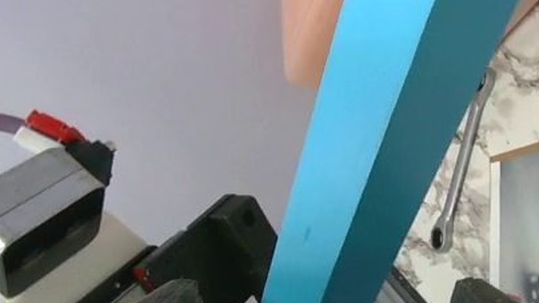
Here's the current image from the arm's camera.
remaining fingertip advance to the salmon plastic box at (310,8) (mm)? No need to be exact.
Roughly 419 millimeters ahead of the tips.
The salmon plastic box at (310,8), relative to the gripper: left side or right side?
Left, no doubt.
